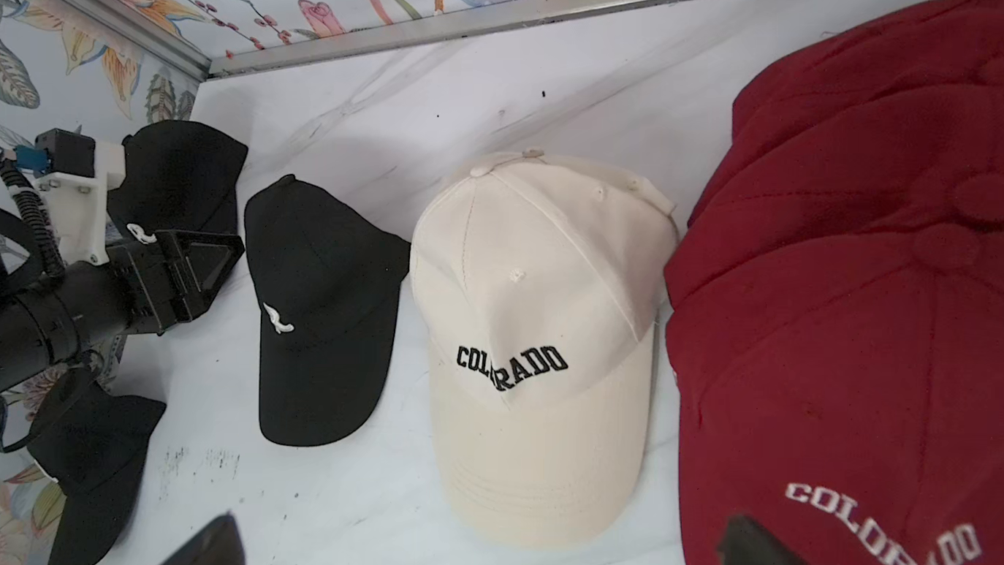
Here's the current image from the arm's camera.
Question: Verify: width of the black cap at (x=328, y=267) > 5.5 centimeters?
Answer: yes

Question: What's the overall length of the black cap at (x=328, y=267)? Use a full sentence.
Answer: The real-world length of the black cap at (x=328, y=267) comes to approximately 19.8 centimeters.

